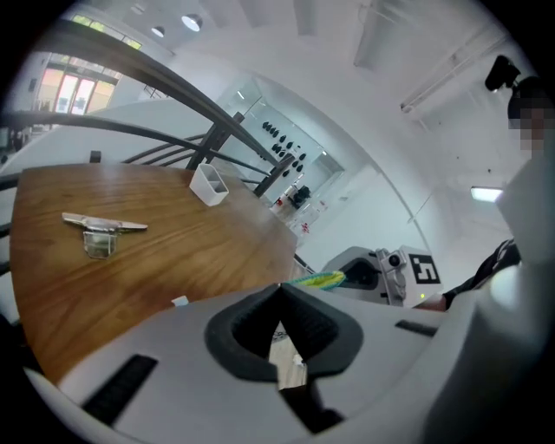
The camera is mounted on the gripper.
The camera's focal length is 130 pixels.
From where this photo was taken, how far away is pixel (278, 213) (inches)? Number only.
148.9
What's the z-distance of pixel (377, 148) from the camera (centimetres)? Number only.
158.1
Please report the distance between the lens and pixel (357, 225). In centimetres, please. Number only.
193.7
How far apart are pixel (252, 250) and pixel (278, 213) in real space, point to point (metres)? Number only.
3.362
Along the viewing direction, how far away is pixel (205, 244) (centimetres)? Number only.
30.6
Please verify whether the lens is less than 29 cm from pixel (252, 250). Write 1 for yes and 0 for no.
0
